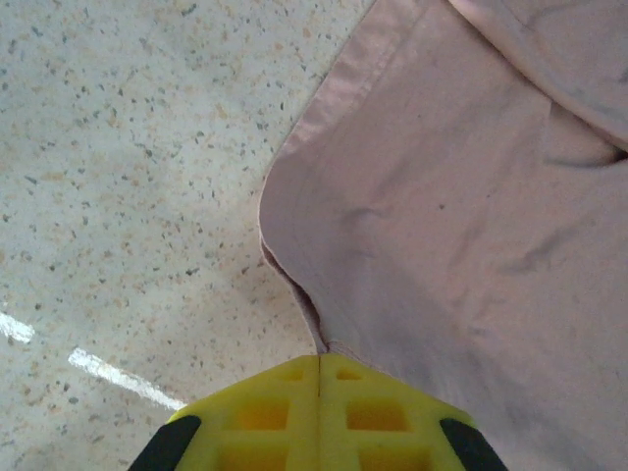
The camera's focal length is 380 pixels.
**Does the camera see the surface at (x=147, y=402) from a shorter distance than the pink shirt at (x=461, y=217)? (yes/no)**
yes

